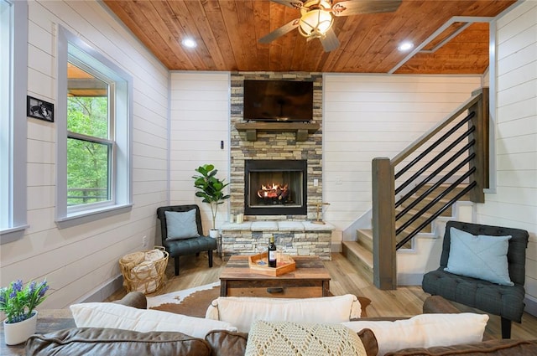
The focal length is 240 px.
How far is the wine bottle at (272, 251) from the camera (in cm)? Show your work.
Endpoints: (272, 235), (272, 267)
Physical span ≈ 28.6 cm
Span in the image = 267 - 235 = 32 px
Distance from the camera = focal length * physical span / span in the image = 240 * 28.6 / 32 = 214.5 cm
